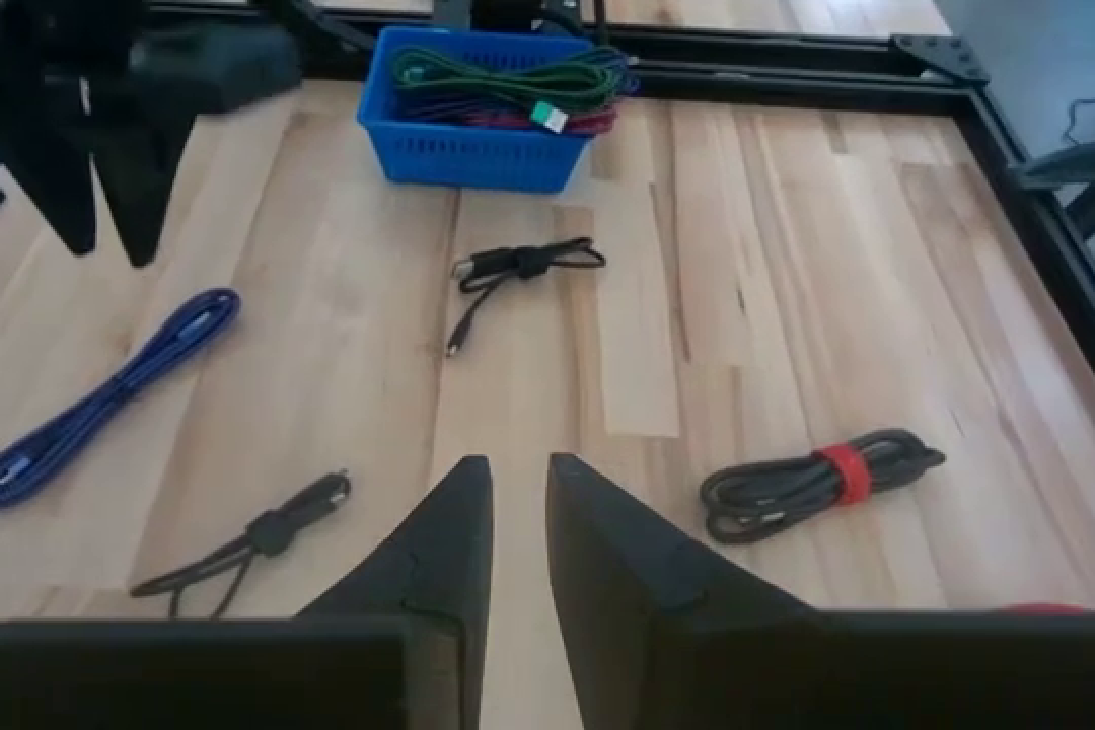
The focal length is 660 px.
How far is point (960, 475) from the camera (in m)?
0.35
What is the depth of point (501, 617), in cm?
30.6
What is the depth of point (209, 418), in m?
0.36
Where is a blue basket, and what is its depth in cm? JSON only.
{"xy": [432, 153], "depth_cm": 43.6}
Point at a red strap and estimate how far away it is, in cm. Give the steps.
Location: (842, 455)
Edge pixels: (835, 444), (859, 500)
Size in the image = sqrt((859 - 835)^2 + (500 - 444)^2) = 61 px
Actual size: about 2.9 cm
Depth = focal length * actual size / size in the image = 660 * 2.9 / 61 = 31.4 cm
